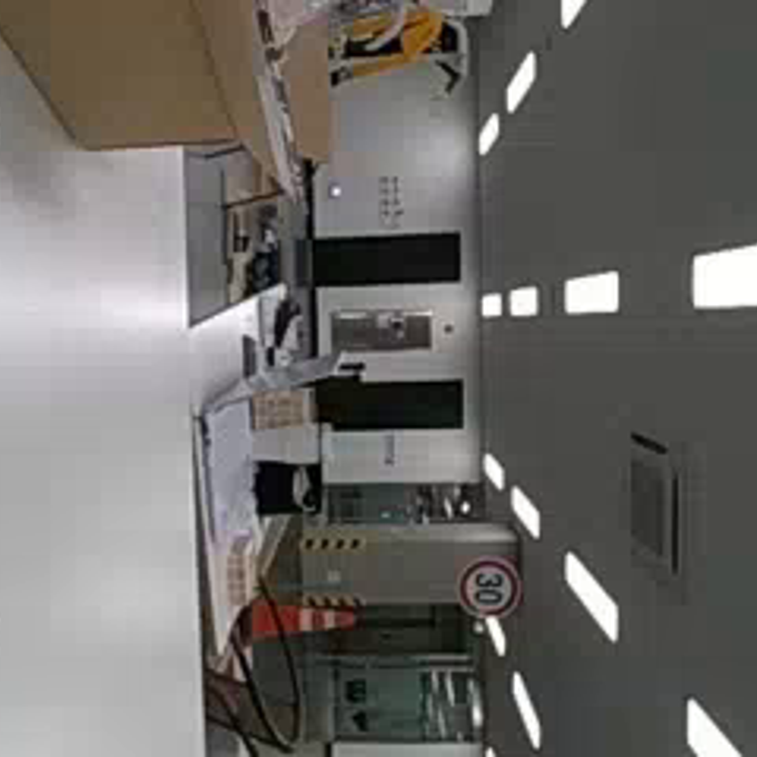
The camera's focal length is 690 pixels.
Grasp planning: width of the round red-rimmed sign?
Options: 0.5 feet | 0.3 feet | 1.5 feet | 0.9 feet
1.5 feet
How far into the scene is the round red-rimmed sign, counting from the camera?
Options: 48.7 feet | 28.7 feet | 17.0 feet
17.0 feet
